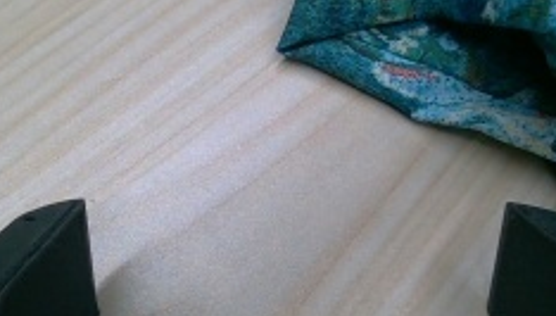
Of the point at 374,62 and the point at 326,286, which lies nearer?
the point at 326,286

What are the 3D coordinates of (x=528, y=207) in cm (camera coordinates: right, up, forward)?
(4.4, -0.9, 9.3)

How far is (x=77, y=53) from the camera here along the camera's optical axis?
13.6cm

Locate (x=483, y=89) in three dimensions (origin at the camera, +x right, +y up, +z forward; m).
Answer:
(0.051, 0.017, 0.134)

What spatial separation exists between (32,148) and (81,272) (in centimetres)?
5.1

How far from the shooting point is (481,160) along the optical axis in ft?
0.41

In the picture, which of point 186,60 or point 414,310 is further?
point 186,60

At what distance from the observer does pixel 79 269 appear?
0.08 metres

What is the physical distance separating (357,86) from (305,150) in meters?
0.02

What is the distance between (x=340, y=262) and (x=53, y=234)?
0.06 metres

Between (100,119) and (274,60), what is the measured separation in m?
0.05

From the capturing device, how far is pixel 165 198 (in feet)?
0.37

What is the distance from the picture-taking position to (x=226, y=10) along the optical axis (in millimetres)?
146

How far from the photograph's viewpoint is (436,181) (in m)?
0.12

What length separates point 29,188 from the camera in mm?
114

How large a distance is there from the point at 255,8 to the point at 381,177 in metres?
0.06

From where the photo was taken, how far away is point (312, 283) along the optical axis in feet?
0.34

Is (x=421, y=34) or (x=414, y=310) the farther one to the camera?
(x=421, y=34)

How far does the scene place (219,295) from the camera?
103 mm

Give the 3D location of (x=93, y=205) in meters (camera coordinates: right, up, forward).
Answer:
(-0.041, -0.011, 0.113)

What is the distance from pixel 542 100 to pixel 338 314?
76 mm
